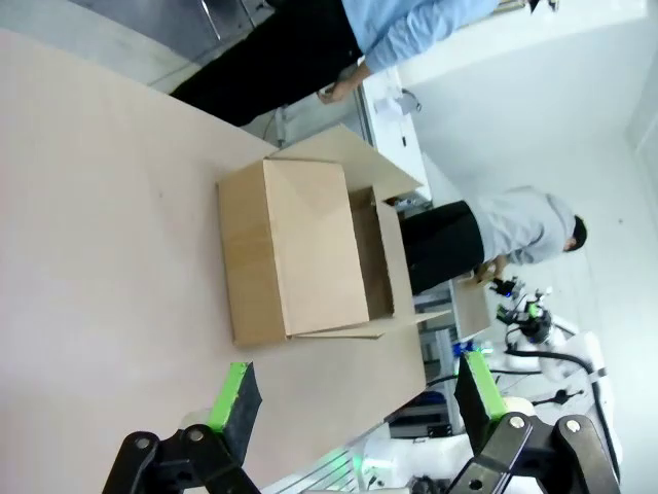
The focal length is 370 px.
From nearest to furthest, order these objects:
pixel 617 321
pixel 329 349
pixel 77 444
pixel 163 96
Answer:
pixel 77 444, pixel 163 96, pixel 329 349, pixel 617 321

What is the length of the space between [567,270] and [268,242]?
3.136 meters

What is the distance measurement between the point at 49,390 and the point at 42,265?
0.128m

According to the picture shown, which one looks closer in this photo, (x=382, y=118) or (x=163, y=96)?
(x=163, y=96)

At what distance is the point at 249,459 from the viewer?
0.474 meters

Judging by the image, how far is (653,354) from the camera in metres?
2.313

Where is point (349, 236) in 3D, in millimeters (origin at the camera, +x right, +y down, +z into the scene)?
(21, -49, 615)

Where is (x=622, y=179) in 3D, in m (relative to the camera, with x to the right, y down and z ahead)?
(2.511, -0.754, 2.526)

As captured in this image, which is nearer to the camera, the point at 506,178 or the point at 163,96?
the point at 163,96

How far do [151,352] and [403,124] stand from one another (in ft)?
5.047

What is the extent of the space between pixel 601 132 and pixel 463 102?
1.438 m

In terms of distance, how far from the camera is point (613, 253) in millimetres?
2584

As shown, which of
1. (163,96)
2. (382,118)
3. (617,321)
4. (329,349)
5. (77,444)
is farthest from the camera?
(617,321)

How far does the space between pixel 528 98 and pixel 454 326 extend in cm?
163.0

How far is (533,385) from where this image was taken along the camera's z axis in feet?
8.205

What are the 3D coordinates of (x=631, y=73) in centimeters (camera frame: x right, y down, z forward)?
(197.5, -128.3, 167.0)

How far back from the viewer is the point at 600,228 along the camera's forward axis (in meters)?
2.650

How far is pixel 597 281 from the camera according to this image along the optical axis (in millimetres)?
2655

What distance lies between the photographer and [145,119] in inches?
17.77

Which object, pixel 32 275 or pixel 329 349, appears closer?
pixel 32 275

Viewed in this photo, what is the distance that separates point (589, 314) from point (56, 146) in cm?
348.9

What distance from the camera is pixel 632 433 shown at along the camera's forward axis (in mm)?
2304

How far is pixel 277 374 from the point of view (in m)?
0.568
